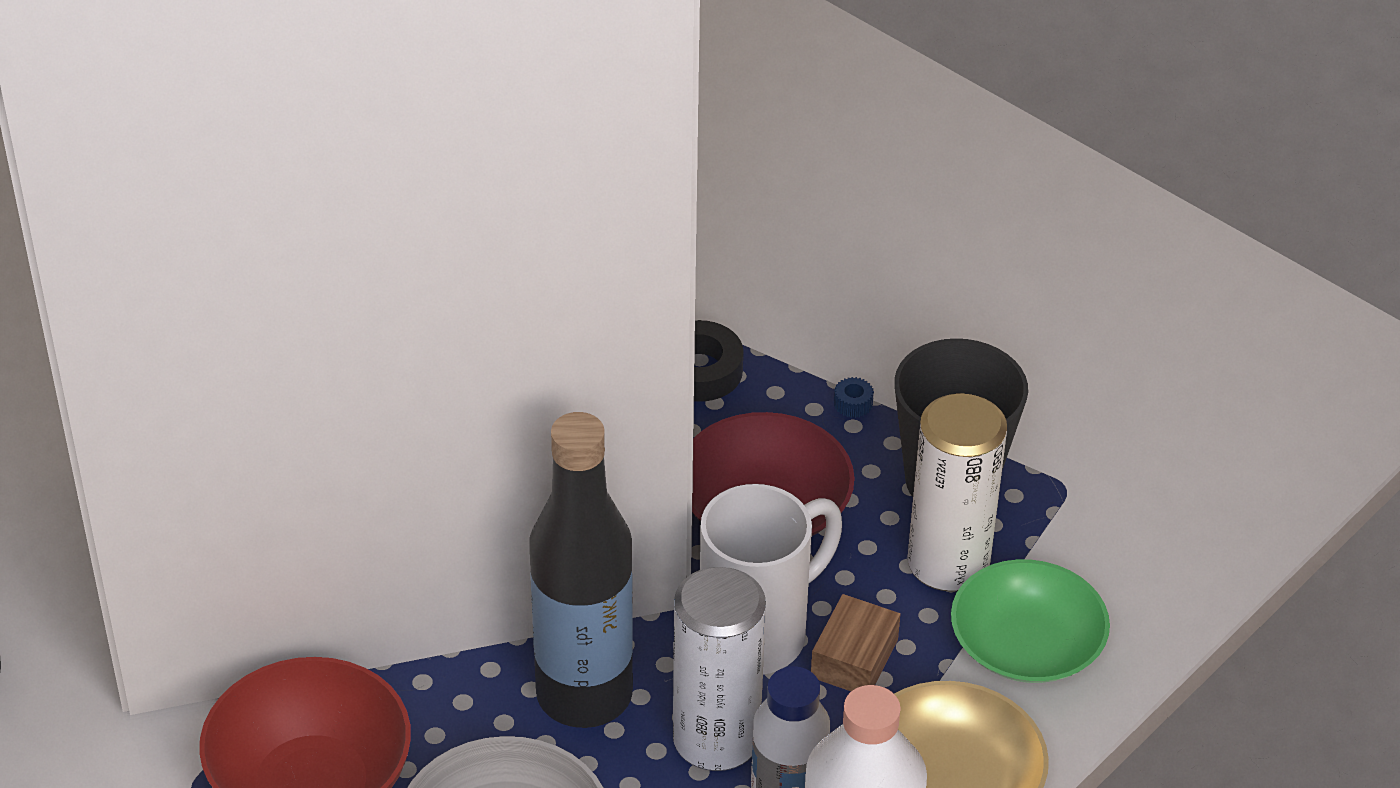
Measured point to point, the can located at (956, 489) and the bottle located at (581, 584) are 0.25 m apart.
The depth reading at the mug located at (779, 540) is 1.80 m.
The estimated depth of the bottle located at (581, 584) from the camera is 1.67 m.
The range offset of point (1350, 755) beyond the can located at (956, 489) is 1.11 m.
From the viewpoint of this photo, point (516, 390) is 1.66 m away.
